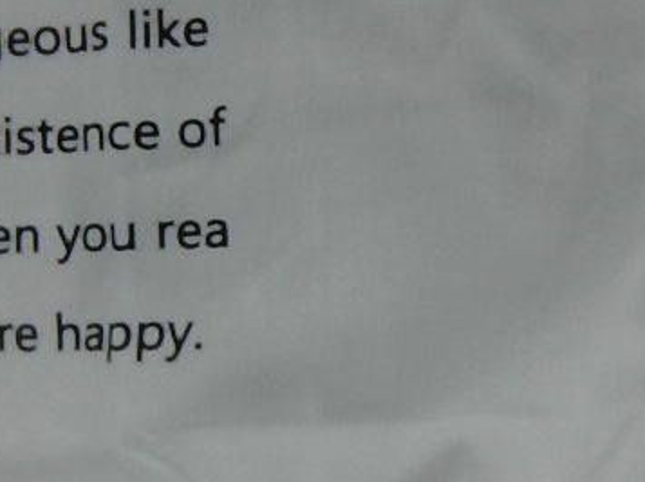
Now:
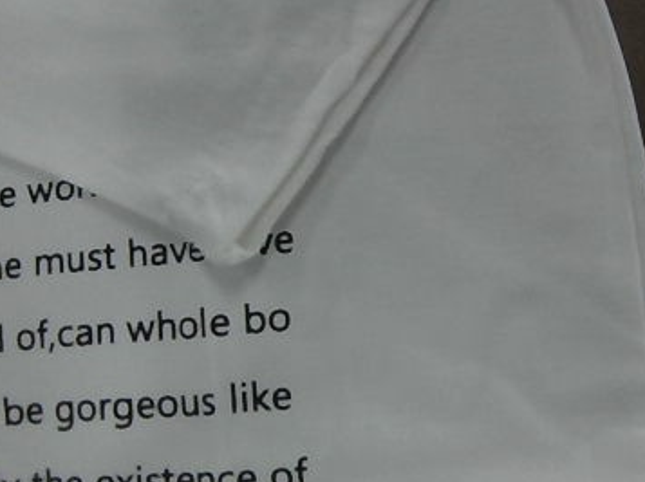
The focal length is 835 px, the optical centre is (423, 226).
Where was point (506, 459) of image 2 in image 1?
[482, 110]
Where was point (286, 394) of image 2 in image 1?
[201, 26]
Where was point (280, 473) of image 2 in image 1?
[191, 127]
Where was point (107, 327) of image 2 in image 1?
out of view
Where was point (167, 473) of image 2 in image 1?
[44, 127]
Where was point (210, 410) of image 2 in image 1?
[101, 44]
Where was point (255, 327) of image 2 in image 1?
out of view
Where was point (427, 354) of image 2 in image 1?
out of view
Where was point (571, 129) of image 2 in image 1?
out of view
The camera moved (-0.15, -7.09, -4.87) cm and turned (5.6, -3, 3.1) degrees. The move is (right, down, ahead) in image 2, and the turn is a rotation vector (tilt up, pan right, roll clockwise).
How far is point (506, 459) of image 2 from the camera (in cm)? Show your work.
Match in image 1: (482, 110)
Lens distortion: small
With the camera's turn undone = (482, 110) rotated by (-5.6, 3, -3.1) degrees = (521, 188)
Parallax in y = 188 - 459 = -271 px
Pixels from centre = 188 - 226 = -38 px
Depth = (focal length * move down - pixels from centre * move ahead) / parallax = (835 * (-7.09) - (-38) * (-4.87)) / (-271) = (-5920.15 - 185.06) / (-271) = -6105.21 / (-271) = 22.5 cm
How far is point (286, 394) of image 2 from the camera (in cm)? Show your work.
Match in image 1: (201, 26)
Lens distortion: small
With the camera's turn undone = (201, 26) rotated by (-5.6, 3, -3.1) degrees = (243, 123)
Parallax in y = 123 - 394 = -271 px
Pixels from centre = 123 - 226 = -103 px
Depth = (focal length * move down - pixels from centre * move ahead) / parallax = (835 * (-7.09) - (-103) * (-4.87)) / (-271) = (-5920.15 - 501.61) / (-271) = -6421.76 / (-271) = 23.7 cm
